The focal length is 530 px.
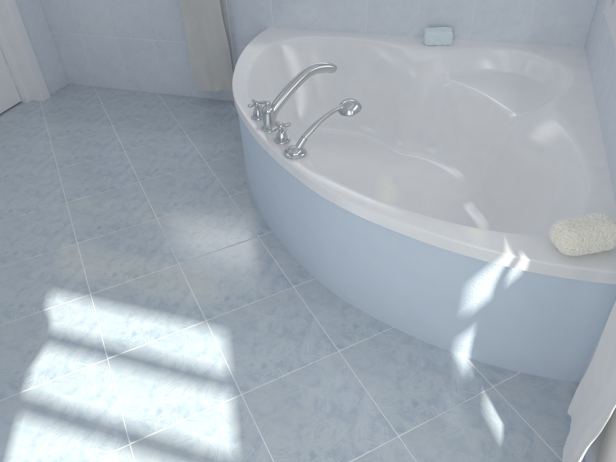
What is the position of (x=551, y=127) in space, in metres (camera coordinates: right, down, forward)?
(0.87, -0.37, 1.91)

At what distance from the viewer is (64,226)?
89.9 inches

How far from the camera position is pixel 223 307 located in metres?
1.87

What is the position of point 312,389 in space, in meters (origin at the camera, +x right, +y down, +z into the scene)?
(0.01, 0.47, 1.59)

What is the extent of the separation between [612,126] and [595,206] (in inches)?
14.1

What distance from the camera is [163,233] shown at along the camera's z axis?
7.27 ft

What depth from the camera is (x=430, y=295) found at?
5.20 ft

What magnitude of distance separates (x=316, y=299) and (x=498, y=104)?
3.73ft

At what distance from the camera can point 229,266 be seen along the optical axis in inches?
80.2

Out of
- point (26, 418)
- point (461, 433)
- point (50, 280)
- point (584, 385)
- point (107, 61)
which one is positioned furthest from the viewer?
point (107, 61)

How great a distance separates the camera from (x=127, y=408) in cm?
157

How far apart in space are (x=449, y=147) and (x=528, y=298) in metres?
1.18

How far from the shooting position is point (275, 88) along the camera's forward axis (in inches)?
105

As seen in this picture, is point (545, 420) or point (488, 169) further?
point (488, 169)

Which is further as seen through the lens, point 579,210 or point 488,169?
point 488,169

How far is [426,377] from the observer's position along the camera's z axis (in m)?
1.61

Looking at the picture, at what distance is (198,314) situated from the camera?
185 centimetres

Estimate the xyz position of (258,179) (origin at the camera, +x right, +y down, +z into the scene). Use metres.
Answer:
(-0.20, -0.21, 2.14)

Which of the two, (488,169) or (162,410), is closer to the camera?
(162,410)

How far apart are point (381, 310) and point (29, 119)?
2.48 metres

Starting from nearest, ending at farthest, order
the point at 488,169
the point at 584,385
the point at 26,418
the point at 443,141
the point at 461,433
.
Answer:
1. the point at 584,385
2. the point at 461,433
3. the point at 26,418
4. the point at 488,169
5. the point at 443,141

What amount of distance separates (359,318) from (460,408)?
0.44m

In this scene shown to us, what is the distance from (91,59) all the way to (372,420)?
287 cm
